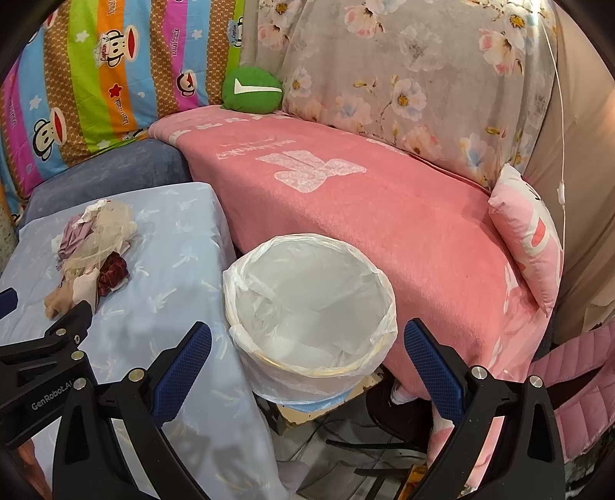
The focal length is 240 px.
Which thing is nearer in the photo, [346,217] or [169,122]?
[346,217]

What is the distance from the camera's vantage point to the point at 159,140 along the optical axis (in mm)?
824

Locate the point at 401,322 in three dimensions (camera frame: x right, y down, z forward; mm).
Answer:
(161, 112, 384)

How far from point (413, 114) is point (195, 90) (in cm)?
105.4

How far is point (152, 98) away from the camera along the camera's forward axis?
2.430ft

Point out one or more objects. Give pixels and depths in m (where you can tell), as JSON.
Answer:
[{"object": "bin", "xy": [311, 308], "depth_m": 0.515}, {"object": "green cushion", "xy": [252, 90], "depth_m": 1.027}, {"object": "pink pillow", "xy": [531, 239]}, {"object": "pink blanket", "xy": [384, 215], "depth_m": 0.469}]

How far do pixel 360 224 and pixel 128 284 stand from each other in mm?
415

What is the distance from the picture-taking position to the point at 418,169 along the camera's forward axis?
719mm

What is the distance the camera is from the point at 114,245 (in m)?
0.275

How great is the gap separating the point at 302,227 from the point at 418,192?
35.5cm

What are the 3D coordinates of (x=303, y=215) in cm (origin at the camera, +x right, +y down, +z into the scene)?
(-1.2, -8.3, 45.1)

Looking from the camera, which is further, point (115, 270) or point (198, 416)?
point (115, 270)

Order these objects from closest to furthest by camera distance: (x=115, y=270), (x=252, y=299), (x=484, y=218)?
(x=115, y=270), (x=252, y=299), (x=484, y=218)

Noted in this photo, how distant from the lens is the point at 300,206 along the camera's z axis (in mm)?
455

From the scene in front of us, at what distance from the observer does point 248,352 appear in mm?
250

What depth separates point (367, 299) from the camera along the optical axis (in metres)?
0.399

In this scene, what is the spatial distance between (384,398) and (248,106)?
1395mm

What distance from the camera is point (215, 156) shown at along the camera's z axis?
59.0 cm
